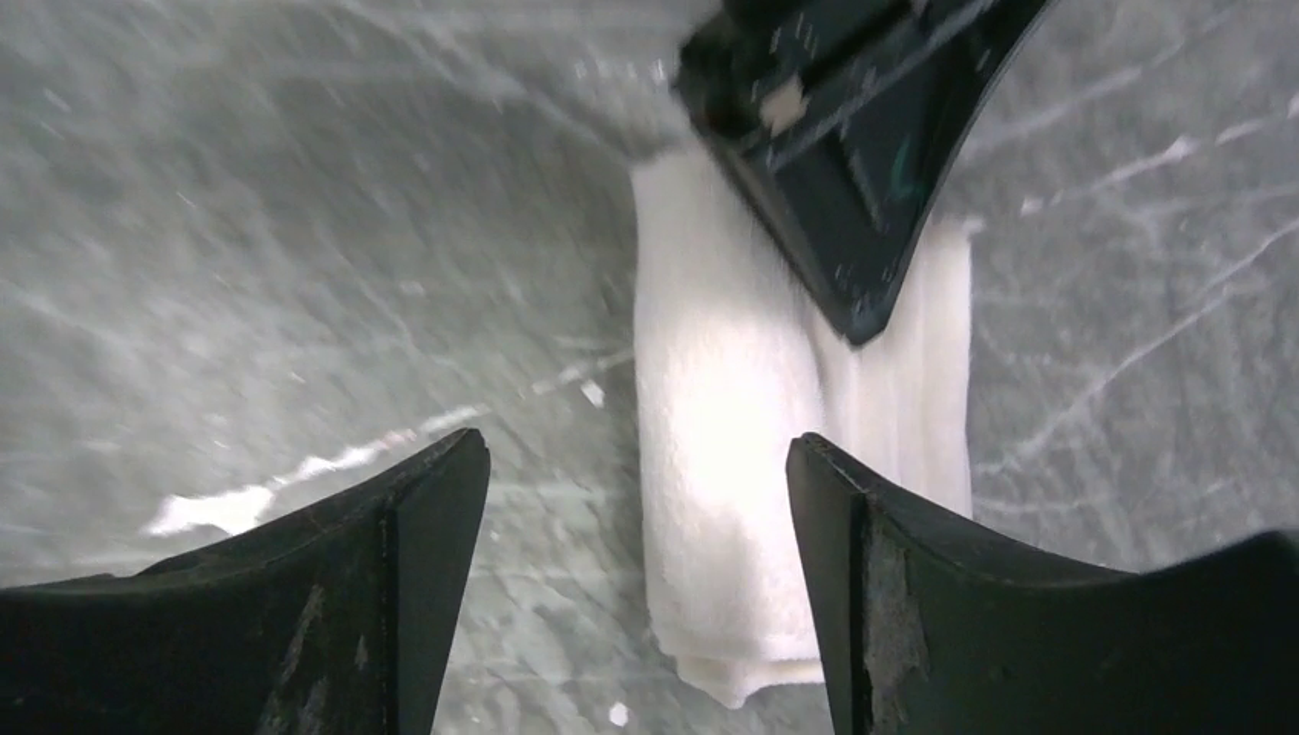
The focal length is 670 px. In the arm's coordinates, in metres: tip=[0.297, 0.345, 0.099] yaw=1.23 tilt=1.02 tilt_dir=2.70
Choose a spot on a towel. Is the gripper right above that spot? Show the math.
Towel: pixel (751, 375)
Where the gripper would land: (604, 452)
Error right in the picture ≈ 0.043 m
Error up in the picture ≈ 0.024 m
Picture right, in the arm's axes = (cos(yaw), sin(yaw)) = (cos(1.23), sin(1.23)) = (0.334, 0.942)
Picture up, in the arm's axes = (-sin(yaw), cos(yaw)) = (-0.942, 0.334)
Move = error right × picture right + error up × picture up = 0.043 × (0.334, 0.942) + 0.024 × (-0.942, 0.334) = (-0.008, 0.049) m
Target = tip + move = (0.297, 0.345) + (-0.008, 0.049) = (0.289, 0.394) m
Length of the move = √((-0.008)² + 0.049²) = 0.050 m
Lined up (within 0.02 m)? 0.050 ≥ 0.02, so no
